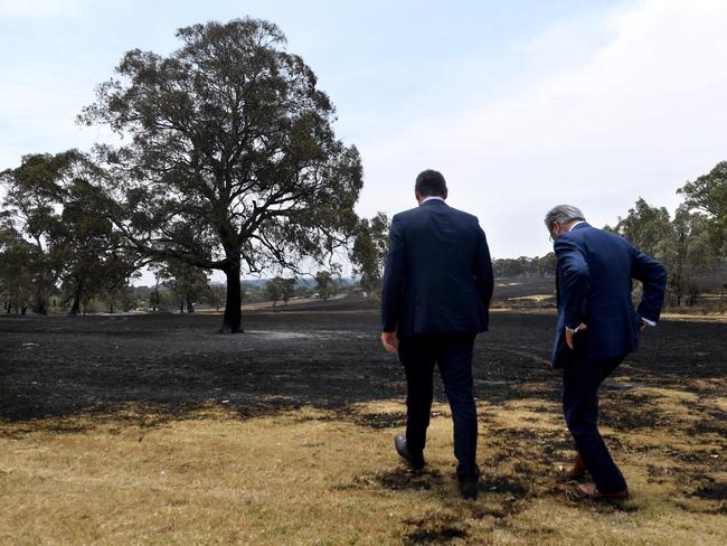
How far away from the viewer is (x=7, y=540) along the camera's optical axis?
2.73 meters

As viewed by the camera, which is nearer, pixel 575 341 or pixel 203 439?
pixel 575 341

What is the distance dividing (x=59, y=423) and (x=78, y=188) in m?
16.7

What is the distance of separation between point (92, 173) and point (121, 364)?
514 inches

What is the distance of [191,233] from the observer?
20.1 metres

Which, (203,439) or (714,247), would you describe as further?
(714,247)

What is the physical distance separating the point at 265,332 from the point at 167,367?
11095mm

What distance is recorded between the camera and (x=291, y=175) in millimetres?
20672

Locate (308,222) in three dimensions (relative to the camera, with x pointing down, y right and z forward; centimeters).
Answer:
(-188, -205, 1944)

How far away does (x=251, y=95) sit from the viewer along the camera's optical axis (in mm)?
20609

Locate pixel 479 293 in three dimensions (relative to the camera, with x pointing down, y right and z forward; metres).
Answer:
(0.15, 0.82, 3.72)

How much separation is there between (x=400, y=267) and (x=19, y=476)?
3.02m

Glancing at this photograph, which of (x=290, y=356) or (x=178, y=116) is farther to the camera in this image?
(x=178, y=116)

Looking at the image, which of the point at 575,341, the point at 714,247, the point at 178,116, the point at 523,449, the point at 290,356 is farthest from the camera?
the point at 714,247

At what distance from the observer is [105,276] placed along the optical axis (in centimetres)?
1978

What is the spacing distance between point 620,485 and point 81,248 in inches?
811

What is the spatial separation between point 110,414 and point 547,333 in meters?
17.5

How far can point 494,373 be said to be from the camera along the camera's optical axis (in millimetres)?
9578

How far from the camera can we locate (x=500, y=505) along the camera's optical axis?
3215 millimetres

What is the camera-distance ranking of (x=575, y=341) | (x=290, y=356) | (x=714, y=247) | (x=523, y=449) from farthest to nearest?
(x=714, y=247)
(x=290, y=356)
(x=523, y=449)
(x=575, y=341)

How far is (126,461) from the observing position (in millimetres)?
4105

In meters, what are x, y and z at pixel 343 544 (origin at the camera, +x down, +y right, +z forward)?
(1.40, -0.10, 2.72)

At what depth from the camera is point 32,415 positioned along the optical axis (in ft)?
18.5
